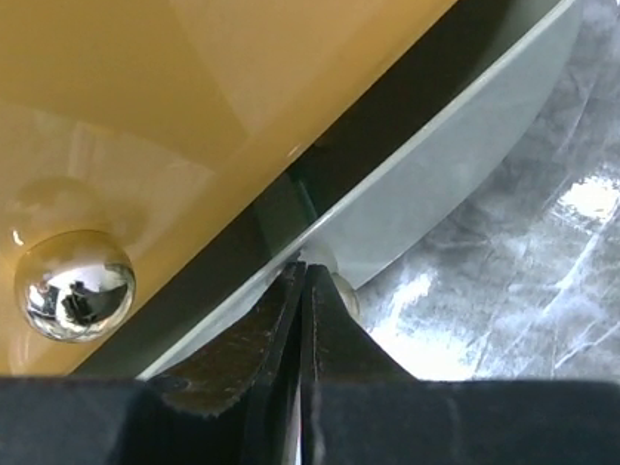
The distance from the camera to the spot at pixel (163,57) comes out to 3.7 in.
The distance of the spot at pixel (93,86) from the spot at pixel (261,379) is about 2.1 in.
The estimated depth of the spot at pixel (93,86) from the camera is 3.6 in.
